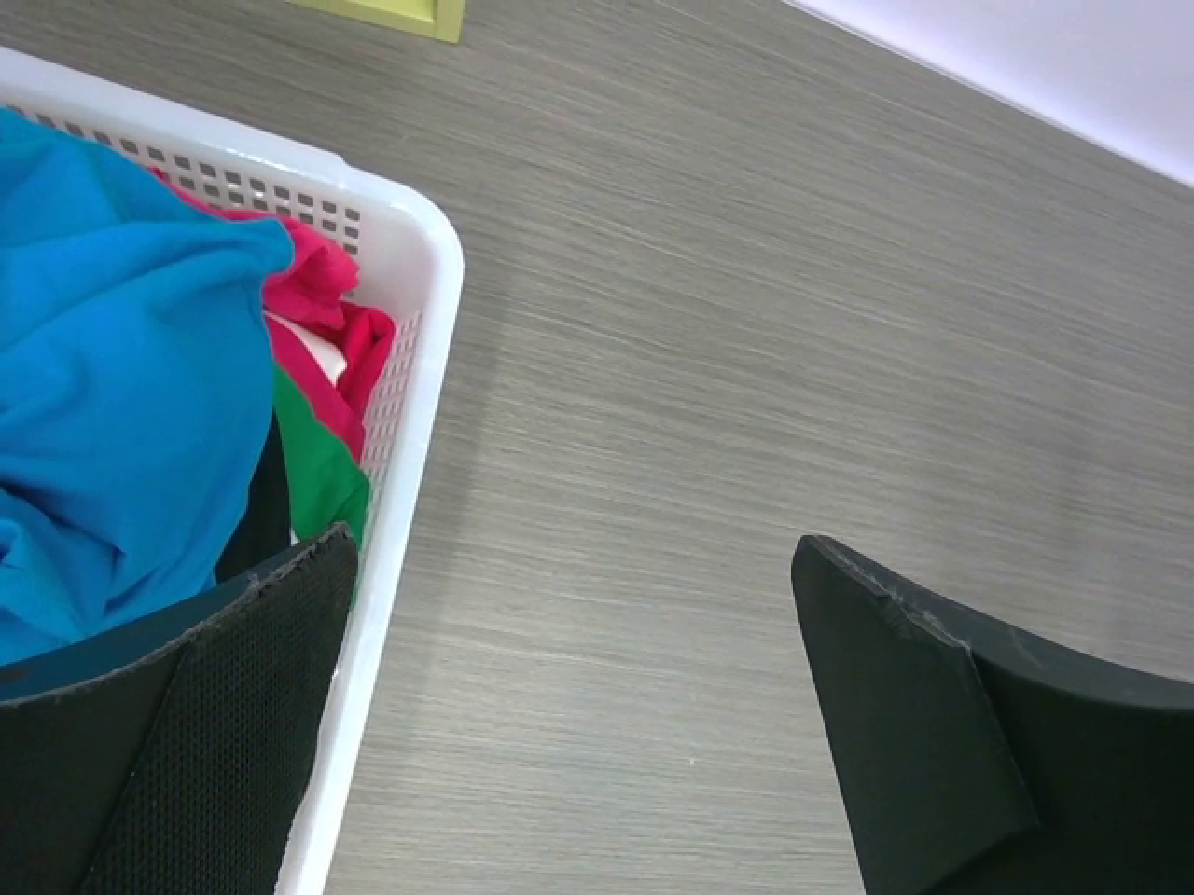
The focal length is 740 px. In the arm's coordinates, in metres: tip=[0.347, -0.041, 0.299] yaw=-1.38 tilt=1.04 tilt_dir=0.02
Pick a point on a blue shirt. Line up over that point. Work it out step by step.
Blue shirt: pixel (114, 373)
Spot straight below the gripper: (446, 549)
Offset right in the image: about -0.114 m
Offset up in the image: about 0.048 m
Image right, in the arm's axes = (cos(yaw), sin(yaw)) = (cos(-1.38), sin(-1.38)) = (0.190, -0.982)
Image up, in the arm's axes = (-sin(yaw), cos(yaw)) = (0.982, 0.190)
Move = offset right * image right + offset up * image up = -0.114 * (0.190, -0.982) + 0.048 * (0.982, 0.190) = (0.025, 0.121) m
New position = tip + move = (0.347, -0.041) + (0.025, 0.121) = (0.372, 0.080) m
Length of the move = sqrt(0.025^2 + 0.121^2) = 0.124 m
Lined up to begin with (within 0.02 m)? 0.124 >= 0.02, so no
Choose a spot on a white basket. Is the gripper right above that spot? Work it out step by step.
White basket: pixel (422, 247)
Spot straight below the gripper: (446, 549)
Offset right in the image: about -0.024 m
Offset up in the image: about 0.134 m
Image right, in the arm's axes = (cos(yaw), sin(yaw)) = (cos(-1.38), sin(-1.38)) = (0.190, -0.982)
Image up, in the arm's axes = (-sin(yaw), cos(yaw)) = (0.982, 0.190)
Move = offset right * image right + offset up * image up = -0.024 * (0.190, -0.982) + 0.134 * (0.982, 0.190) = (0.127, 0.049) m
New position = tip + move = (0.347, -0.041) + (0.127, 0.049) = (0.474, 0.008) m
Length of the move = sqrt(0.127^2 + 0.049^2) = 0.136 m
Lined up (within 0.02 m)? 0.136 >= 0.02, so no
